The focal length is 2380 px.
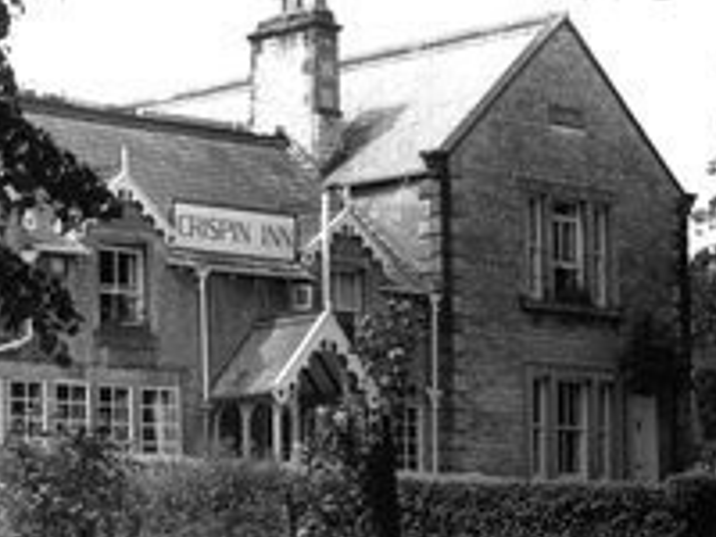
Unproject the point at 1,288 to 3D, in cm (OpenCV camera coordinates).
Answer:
(-160, 9, 1064)

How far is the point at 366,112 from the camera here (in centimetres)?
4654

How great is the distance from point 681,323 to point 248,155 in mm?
10061

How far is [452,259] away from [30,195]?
3249 cm

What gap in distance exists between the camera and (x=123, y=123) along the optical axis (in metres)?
40.3

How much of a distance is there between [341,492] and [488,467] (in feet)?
56.6

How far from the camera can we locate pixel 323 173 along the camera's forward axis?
44.3m

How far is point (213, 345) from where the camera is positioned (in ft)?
128

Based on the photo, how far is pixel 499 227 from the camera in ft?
144

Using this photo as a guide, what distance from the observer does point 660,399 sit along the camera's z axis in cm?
4678

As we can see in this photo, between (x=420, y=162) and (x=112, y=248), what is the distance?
7.82 meters

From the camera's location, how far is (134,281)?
37833 millimetres

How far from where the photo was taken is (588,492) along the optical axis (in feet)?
100

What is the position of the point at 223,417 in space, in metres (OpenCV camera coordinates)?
(-2.19, 2.43, 38.78)

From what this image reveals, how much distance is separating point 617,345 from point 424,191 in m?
5.80

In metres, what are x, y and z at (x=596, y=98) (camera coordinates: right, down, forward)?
(4.60, -3.29, 46.34)

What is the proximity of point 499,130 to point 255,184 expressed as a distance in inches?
203

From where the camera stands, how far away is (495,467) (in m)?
43.5
